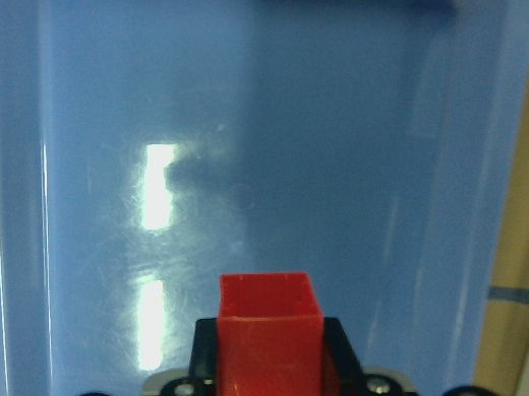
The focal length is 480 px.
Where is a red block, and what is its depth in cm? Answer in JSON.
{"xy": [270, 323], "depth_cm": 13.1}
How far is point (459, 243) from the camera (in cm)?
24.5
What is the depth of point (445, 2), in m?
0.236
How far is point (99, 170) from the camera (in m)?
0.252
